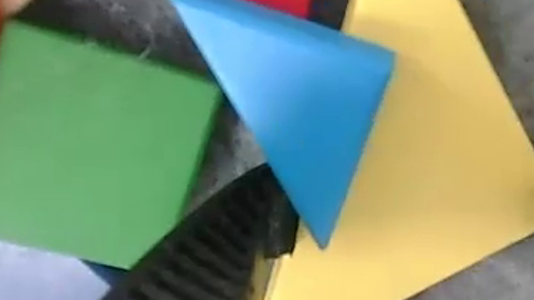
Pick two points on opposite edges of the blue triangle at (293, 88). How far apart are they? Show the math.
Actual size ≈ 2.3 cm
Edge pixels: (243, 120), (368, 43)
Apparent size = √((368 − 243)² + (120 − 43)²) = 147 px
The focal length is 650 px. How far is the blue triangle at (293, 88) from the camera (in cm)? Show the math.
Distance from the camera = focal length × actual size ÷ apparent size = 650 × 2.3 ÷ 147 = 10.2 cm
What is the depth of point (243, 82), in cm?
9.9
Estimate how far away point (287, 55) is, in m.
0.097
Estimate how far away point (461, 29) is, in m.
0.105
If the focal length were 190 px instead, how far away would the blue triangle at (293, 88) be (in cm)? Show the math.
Distance from the camera = focal length × actual size ÷ apparent size = 190 × 2.3 ÷ 147 = 3.0 cm
